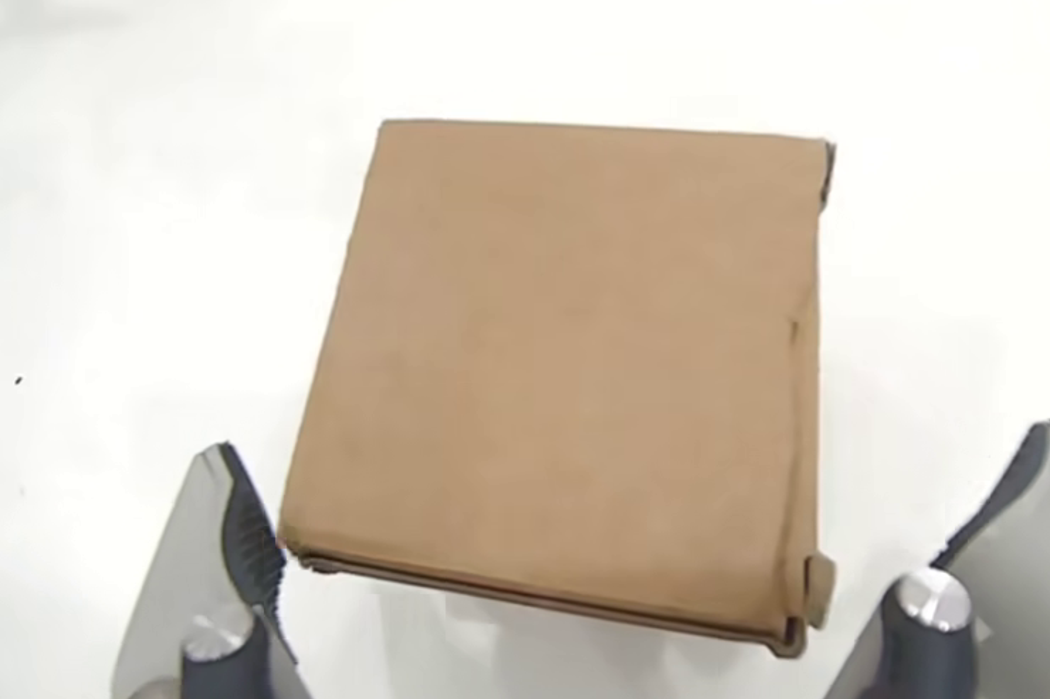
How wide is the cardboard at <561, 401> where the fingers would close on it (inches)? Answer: 3.3 inches
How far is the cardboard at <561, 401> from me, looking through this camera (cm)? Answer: 10.8 centimeters
